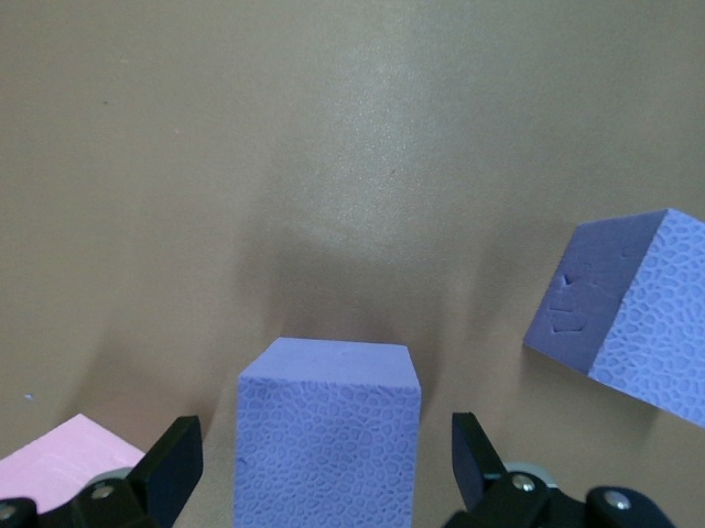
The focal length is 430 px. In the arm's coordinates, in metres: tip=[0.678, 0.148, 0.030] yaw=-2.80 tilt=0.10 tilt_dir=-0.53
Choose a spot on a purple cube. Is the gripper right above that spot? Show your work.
Purple cube: pixel (328, 429)
Where the gripper would land: (327, 420)
Gap right in the picture ≈ 0.004 m
Gap up in the picture ≈ 0.007 m (measured parallel to the ground, though from here the point appears below the landing spot)
Picture right, in the arm's axes = (cos(yaw), sin(yaw)) = (cos(-2.80), sin(-2.80)) = (-0.942, -0.335)
Picture up, in the arm's axes = (-sin(yaw), cos(yaw)) = (0.335, -0.942)
Move = gap right × picture right + gap up × picture up = 0.004 × (-0.942, -0.335) + 0.007 × (0.335, -0.942) = (-0.001, -0.008) m
New position = tip + move = (0.678, 0.148) + (-0.001, -0.008) = (0.677, 0.140) m
Distance to move = √((-0.001)² + (-0.008)²) = 0.008 m
Lined up (within 0.02 m)? 0.008 < 0.02, so yes
